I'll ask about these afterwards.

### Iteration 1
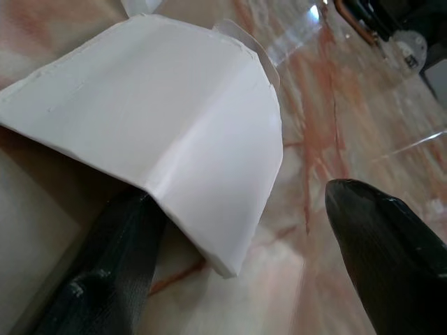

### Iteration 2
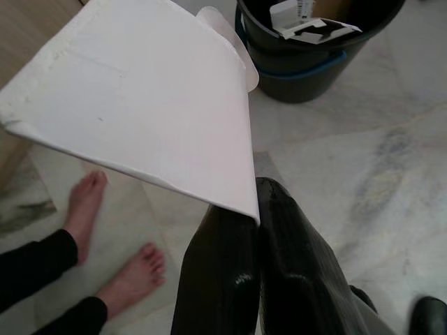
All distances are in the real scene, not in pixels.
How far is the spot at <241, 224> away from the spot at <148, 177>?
2.3 cm.
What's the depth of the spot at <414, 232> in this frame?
64.7 cm.
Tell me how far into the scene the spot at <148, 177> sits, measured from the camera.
6.0 cm.
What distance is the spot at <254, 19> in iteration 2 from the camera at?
47.7 cm.
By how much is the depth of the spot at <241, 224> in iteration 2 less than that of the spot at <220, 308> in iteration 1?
4.4 cm.
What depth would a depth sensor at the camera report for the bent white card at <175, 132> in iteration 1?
9.0 cm.
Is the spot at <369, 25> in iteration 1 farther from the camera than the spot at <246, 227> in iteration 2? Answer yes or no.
Yes.
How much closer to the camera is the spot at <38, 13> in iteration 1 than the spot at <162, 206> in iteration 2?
62.1 cm.
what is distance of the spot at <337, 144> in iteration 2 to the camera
72.0 cm.
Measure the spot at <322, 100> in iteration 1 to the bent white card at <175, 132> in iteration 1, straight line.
19.7 cm.
